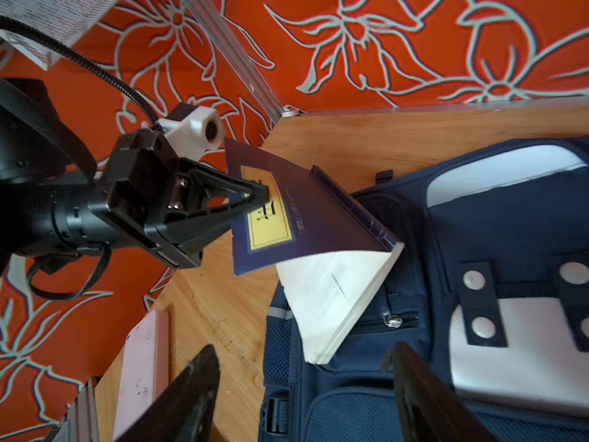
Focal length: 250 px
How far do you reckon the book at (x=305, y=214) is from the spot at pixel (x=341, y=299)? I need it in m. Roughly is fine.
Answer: roughly 0.08 m
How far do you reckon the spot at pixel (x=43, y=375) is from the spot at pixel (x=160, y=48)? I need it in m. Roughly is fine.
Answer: roughly 0.65 m
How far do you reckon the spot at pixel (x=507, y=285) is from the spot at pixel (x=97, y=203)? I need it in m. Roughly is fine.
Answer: roughly 0.29 m
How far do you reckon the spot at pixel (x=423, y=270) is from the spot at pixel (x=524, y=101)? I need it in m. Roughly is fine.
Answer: roughly 0.28 m
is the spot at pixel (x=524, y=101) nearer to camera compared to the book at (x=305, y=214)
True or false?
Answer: False
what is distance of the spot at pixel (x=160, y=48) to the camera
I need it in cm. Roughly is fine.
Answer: 51 cm from the camera.
